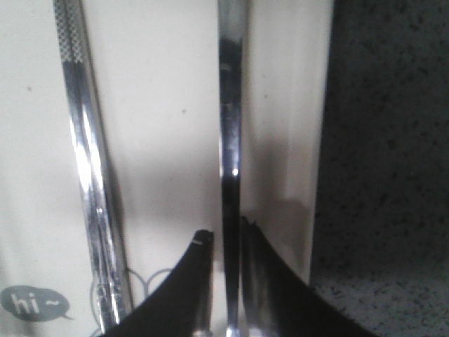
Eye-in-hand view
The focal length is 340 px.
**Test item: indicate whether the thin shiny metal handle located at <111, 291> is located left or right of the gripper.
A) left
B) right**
A

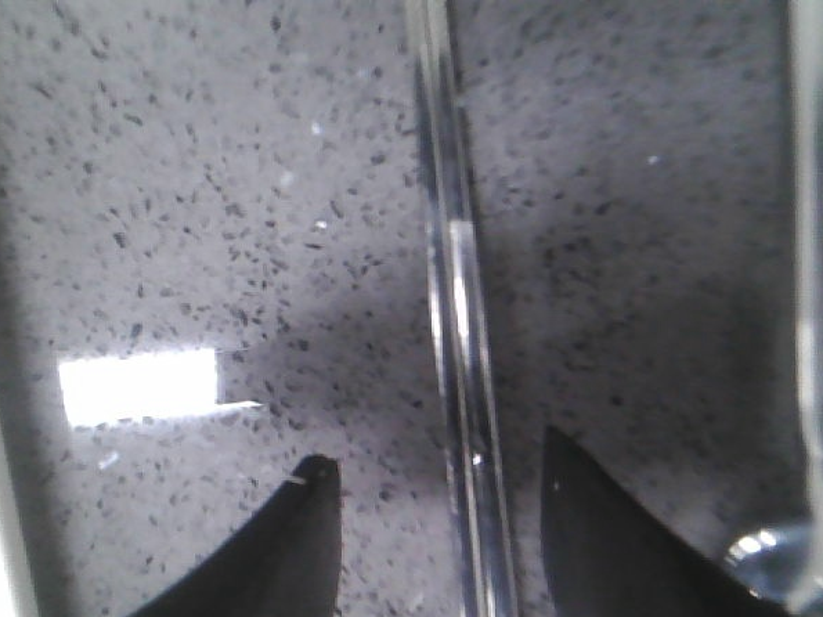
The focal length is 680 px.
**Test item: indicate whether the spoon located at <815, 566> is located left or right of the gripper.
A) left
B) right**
B

